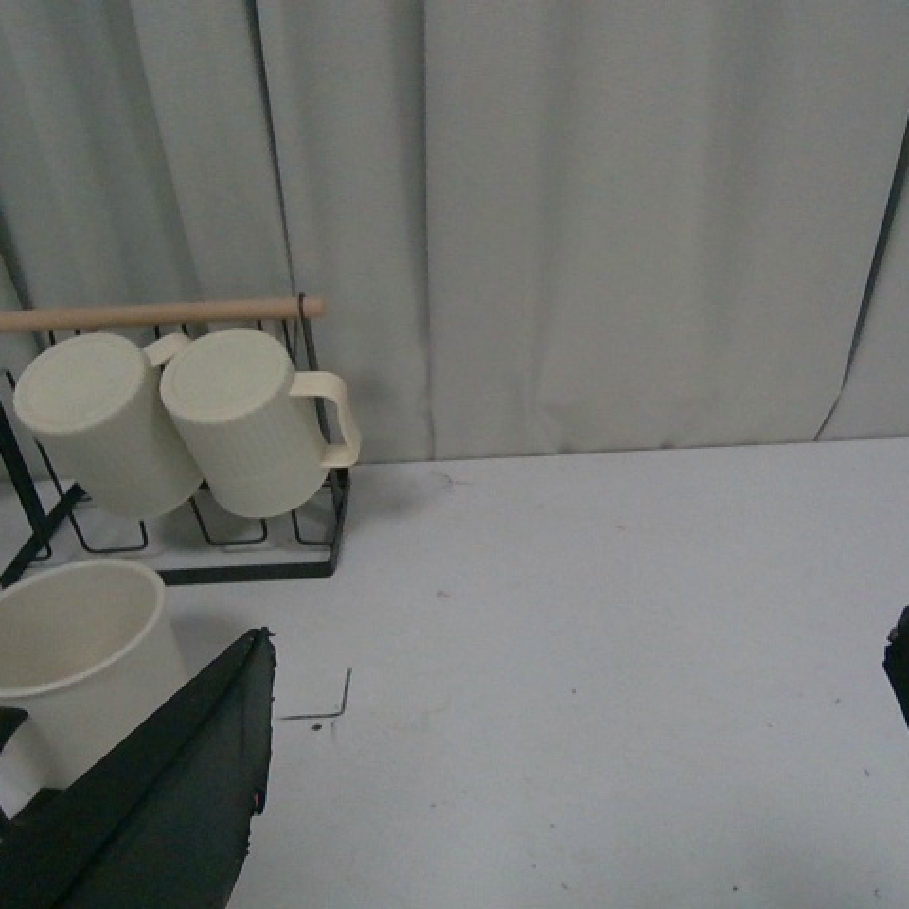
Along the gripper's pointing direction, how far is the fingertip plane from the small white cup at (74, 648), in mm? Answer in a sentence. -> I'd say 217 millimetres.
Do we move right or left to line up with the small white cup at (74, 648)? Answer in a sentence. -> I'm going with left.
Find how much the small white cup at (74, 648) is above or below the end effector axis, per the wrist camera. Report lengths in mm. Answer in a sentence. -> Nudge it 214 millimetres down.
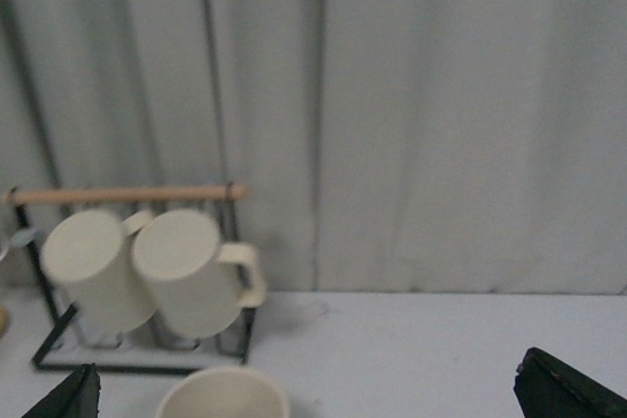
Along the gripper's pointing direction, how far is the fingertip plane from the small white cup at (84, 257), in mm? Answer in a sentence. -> I'd say 289 millimetres.
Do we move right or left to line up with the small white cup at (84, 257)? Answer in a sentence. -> I'm going with left.
